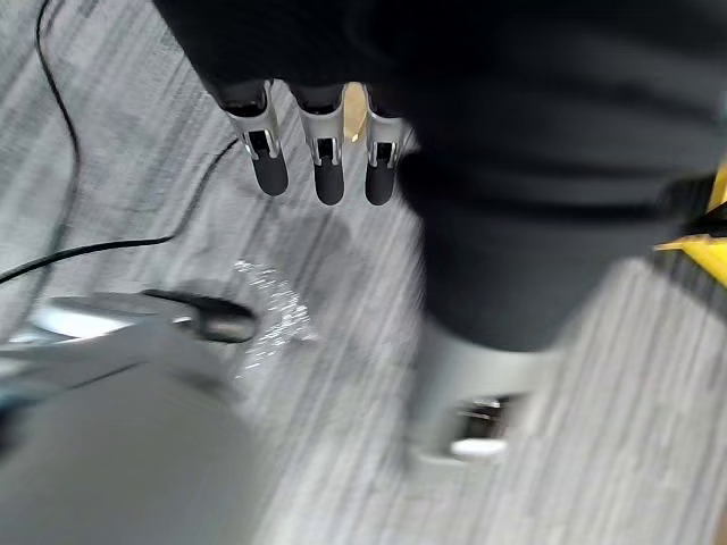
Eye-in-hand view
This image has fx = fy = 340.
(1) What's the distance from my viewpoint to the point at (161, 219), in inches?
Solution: ~23.3 inches
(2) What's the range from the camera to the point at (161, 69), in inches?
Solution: ~23.1 inches
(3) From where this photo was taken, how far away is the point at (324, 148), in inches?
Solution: ~6.4 inches
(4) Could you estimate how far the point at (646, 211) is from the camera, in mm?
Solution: ~108 millimetres
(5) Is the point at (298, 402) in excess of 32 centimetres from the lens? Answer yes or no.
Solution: Yes
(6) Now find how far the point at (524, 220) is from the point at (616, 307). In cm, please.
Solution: ~83.8 centimetres
